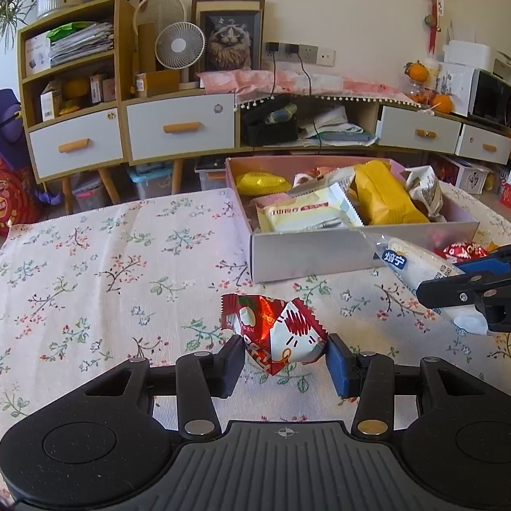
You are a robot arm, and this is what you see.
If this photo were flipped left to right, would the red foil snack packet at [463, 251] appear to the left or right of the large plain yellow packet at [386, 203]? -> left
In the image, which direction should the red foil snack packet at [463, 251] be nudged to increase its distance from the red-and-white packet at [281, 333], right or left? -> right
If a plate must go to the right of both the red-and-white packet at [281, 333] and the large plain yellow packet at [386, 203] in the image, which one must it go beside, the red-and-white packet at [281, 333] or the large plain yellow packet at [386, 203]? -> the large plain yellow packet
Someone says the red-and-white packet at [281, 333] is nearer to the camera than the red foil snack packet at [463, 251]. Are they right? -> yes
